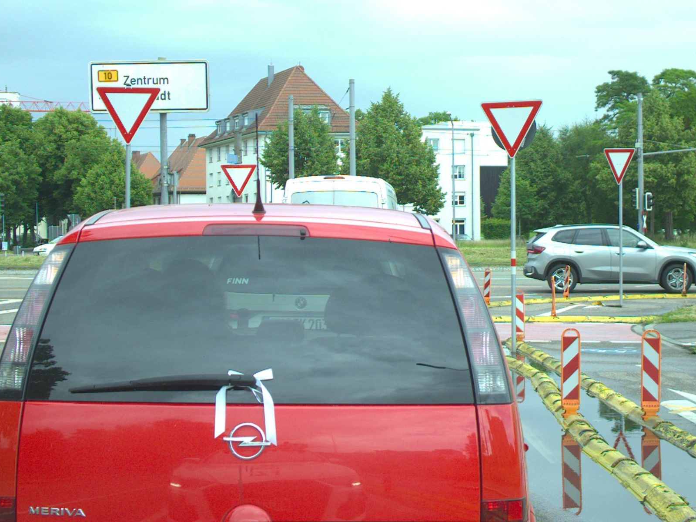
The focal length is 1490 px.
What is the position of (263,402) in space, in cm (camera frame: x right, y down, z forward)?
(-22, 37, 394)

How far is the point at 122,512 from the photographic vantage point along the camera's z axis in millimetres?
3913

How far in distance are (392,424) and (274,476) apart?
339 mm

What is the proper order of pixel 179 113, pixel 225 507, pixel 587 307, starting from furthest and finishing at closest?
pixel 587 307 > pixel 179 113 > pixel 225 507

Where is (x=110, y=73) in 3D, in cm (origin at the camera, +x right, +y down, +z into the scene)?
(-367, -287, 2301)

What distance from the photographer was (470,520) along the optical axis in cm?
398

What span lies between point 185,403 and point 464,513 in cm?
80

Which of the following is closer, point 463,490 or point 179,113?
point 463,490

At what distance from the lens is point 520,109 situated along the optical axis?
1915cm

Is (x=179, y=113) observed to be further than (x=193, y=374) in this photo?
Yes

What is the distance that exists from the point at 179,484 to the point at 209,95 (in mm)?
19693

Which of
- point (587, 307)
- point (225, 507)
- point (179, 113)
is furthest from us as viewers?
point (587, 307)

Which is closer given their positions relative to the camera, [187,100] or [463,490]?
[463,490]

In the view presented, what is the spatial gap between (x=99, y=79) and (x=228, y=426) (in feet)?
63.3

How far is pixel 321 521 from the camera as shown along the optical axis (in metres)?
3.91

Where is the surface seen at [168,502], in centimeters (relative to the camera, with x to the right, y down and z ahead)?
(-47, 63, 392)

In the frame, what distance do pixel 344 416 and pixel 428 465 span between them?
26 cm

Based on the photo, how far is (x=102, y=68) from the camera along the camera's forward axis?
2266 centimetres

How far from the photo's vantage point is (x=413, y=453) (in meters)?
3.96

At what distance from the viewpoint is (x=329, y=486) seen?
3874 millimetres

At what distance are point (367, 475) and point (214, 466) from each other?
40 cm

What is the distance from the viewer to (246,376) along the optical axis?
4.08 m

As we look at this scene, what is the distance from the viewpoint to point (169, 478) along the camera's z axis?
389 cm
